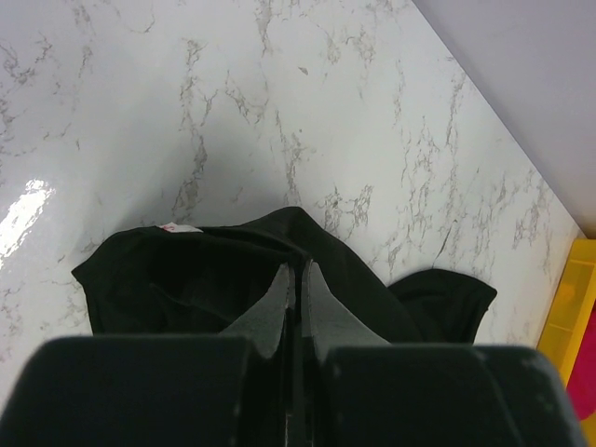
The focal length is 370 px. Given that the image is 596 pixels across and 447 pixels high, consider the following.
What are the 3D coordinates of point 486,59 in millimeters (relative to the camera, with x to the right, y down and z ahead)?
(237, -215, 468)

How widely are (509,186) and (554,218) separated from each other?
149 millimetres

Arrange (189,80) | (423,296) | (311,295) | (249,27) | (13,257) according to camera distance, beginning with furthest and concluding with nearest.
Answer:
(423,296), (249,27), (189,80), (13,257), (311,295)

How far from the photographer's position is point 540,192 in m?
0.61

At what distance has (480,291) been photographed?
53.4 cm

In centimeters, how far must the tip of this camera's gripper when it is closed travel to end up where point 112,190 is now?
22.6

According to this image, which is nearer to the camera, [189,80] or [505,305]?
[189,80]

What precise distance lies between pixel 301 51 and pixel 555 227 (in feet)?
1.82

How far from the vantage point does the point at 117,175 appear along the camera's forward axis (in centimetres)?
30.5

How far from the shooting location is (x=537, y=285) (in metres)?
0.63

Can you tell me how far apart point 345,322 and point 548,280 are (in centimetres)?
71.2

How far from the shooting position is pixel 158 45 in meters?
0.31

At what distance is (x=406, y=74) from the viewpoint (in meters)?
0.45

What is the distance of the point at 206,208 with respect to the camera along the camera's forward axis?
0.34 meters

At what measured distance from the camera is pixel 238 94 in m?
0.35

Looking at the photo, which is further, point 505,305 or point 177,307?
point 505,305

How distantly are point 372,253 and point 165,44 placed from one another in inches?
12.14

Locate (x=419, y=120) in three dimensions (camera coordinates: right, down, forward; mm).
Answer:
(148, -133, 462)

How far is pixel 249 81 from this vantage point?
35.2cm

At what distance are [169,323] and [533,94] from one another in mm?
524

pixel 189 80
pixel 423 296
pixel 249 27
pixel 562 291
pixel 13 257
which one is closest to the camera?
pixel 13 257

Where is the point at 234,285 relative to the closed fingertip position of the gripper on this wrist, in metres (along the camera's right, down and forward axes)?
(-0.057, 0.033, 0.162)

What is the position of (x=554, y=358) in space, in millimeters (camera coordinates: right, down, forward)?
(426, 227, 611)

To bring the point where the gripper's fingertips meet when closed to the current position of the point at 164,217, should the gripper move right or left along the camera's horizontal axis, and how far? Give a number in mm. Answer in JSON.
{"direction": "left", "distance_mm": 123}

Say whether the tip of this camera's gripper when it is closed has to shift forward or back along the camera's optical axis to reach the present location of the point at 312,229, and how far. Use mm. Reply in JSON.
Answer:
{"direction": "forward", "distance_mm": 230}
